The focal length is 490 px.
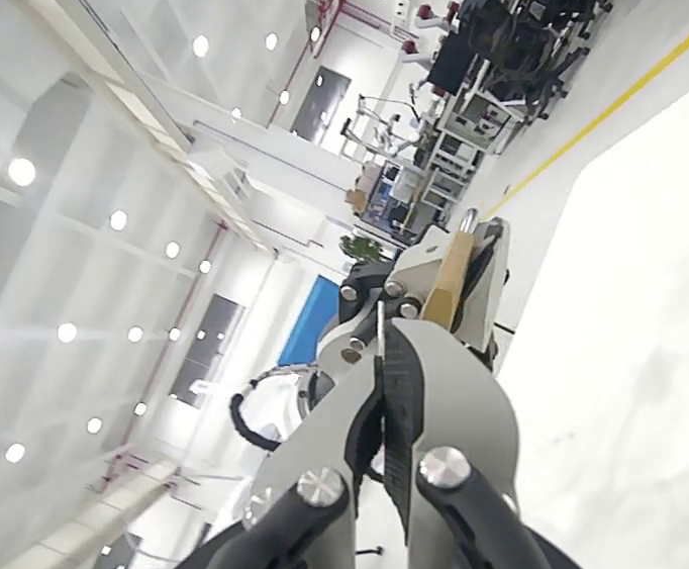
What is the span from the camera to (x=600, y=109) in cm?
301.5

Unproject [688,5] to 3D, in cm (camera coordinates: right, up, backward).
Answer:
(166.0, 135.4, -235.1)

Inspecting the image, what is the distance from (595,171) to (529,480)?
0.376m

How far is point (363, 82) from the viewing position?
6596mm

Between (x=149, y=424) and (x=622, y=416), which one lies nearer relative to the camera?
(x=622, y=416)

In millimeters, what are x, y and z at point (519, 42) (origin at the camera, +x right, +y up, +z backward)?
(1441, 1983, -4113)

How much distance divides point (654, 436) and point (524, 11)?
14.964ft

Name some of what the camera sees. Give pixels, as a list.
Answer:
- lock [456,270]
- key [382,333]

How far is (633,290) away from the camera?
1.289 ft

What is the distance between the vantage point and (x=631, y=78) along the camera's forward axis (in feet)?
8.870

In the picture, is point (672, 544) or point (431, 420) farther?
point (672, 544)

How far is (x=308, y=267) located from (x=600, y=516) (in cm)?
637.4

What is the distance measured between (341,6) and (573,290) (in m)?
7.190

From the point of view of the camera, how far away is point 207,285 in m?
6.630

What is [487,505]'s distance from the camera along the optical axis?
3.03 inches

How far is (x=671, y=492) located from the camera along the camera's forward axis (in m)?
0.257

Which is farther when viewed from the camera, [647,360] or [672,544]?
[647,360]

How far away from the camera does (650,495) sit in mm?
271
